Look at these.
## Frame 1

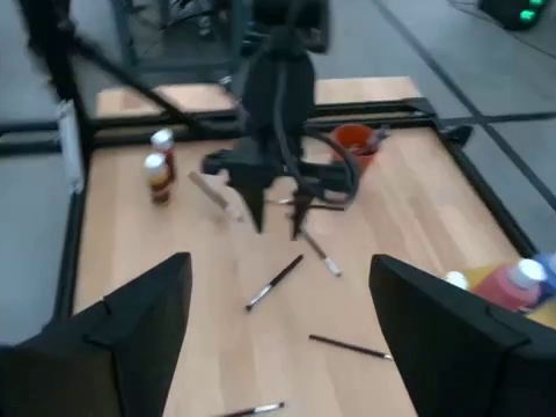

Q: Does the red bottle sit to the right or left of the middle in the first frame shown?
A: right
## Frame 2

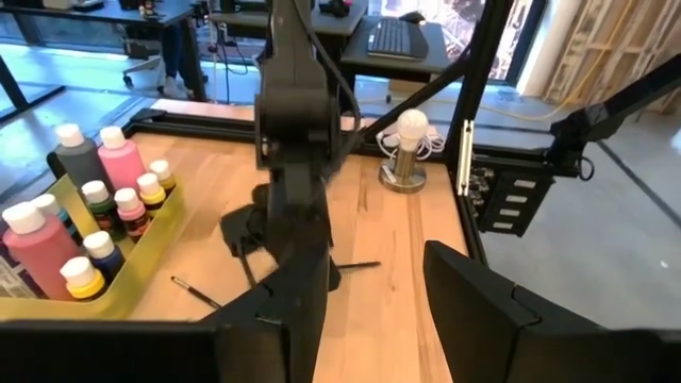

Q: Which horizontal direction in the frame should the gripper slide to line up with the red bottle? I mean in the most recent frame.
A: left
